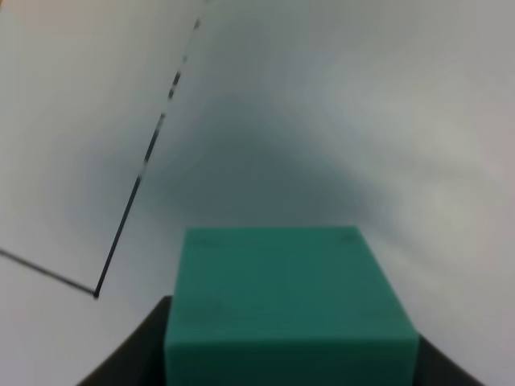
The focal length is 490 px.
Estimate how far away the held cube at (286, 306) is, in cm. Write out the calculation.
Real size ≈ 5.1 cm
Endpoints: (171, 306), (401, 306)
Size in the image = 401 − 171 = 230 px
Distance from the camera = focal length × real size ÷ size in the image = 490 × 5.1 ÷ 230 = 10.9 cm
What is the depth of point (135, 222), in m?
0.243
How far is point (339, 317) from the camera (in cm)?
9.8
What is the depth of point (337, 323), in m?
0.096
